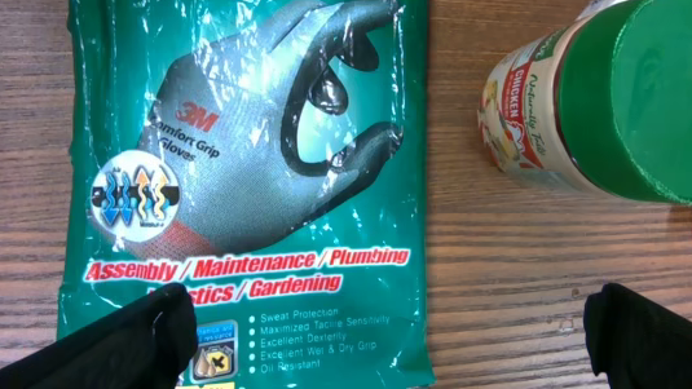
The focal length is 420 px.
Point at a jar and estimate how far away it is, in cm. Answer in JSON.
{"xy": [635, 105], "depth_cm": 11.6}
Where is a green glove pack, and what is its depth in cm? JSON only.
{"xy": [247, 25], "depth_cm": 15.5}
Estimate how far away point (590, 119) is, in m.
0.120
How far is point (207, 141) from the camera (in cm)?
15.2
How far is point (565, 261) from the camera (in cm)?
20.6
